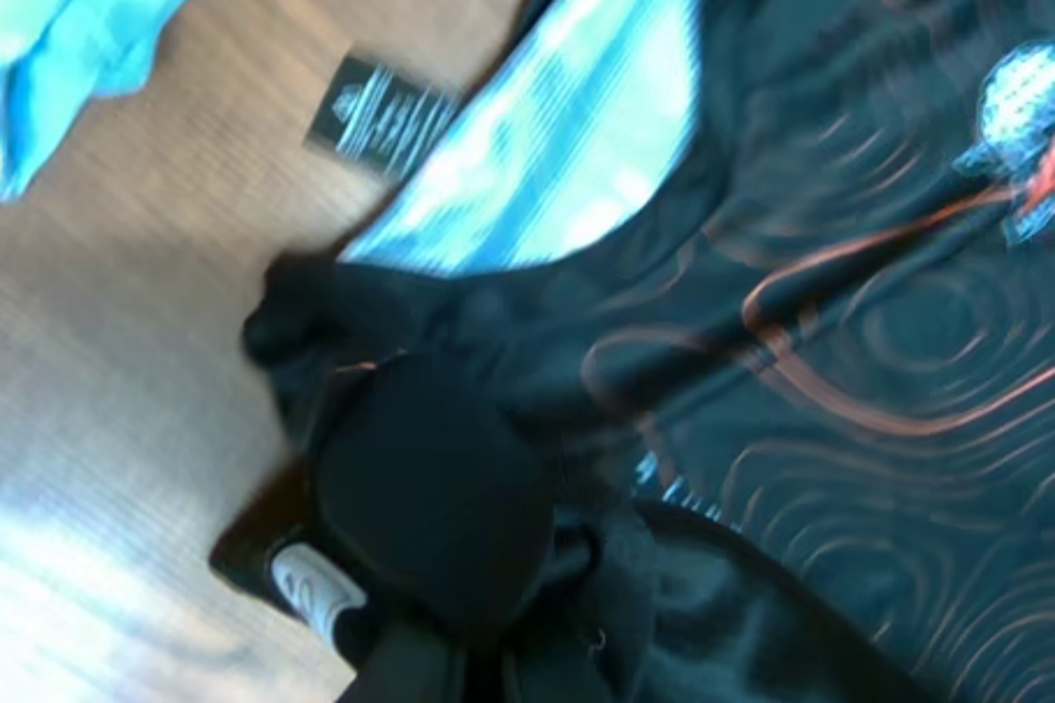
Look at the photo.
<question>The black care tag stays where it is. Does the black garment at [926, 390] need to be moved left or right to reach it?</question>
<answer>Left.</answer>
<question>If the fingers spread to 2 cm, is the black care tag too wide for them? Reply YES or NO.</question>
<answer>YES.</answer>
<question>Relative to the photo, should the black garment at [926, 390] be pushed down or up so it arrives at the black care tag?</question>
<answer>Up.</answer>
